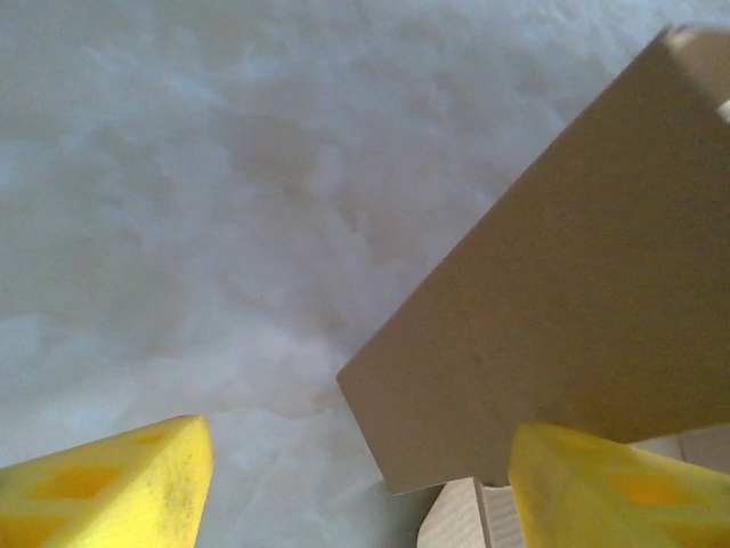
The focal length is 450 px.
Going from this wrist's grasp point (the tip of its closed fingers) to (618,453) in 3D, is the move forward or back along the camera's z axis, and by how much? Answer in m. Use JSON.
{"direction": "back", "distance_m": 0.020}

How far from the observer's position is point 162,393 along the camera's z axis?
157 mm

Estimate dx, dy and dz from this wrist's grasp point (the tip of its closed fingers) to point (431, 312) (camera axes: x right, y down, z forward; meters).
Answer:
(0.018, -0.026, 0.018)

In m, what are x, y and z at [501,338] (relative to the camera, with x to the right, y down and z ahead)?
(0.030, 0.013, 0.094)

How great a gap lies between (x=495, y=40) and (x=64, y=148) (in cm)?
23.6

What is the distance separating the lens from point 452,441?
0.126 m

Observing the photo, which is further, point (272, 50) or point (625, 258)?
point (272, 50)

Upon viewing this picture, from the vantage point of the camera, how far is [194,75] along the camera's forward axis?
18.8 centimetres

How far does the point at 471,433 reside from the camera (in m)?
0.116

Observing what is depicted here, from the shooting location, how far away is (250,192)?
7.33 inches

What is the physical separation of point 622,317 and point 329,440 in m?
0.133

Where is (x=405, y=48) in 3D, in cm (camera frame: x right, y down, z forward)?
(2.6, -12.2, 23.7)

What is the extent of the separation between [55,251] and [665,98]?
17.4 centimetres

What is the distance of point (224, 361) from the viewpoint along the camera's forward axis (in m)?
0.168

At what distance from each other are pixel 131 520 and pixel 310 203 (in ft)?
0.488

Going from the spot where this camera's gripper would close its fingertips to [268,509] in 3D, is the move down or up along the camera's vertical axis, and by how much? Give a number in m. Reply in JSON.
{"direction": "down", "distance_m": 0.050}

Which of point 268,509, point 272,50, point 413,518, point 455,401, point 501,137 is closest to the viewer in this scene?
point 455,401

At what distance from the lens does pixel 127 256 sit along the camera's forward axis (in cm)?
16.3

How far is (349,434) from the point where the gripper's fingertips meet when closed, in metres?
0.091

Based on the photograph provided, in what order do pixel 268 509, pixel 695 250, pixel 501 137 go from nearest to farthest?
1. pixel 695 250
2. pixel 268 509
3. pixel 501 137

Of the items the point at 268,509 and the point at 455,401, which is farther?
the point at 268,509

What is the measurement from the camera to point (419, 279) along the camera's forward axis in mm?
209

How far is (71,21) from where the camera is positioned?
17.3 cm

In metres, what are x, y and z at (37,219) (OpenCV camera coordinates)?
(-0.111, -0.020, 0.154)

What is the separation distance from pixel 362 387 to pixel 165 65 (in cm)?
15.3

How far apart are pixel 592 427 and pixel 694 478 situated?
0.057 feet

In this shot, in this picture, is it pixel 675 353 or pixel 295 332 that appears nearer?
pixel 675 353
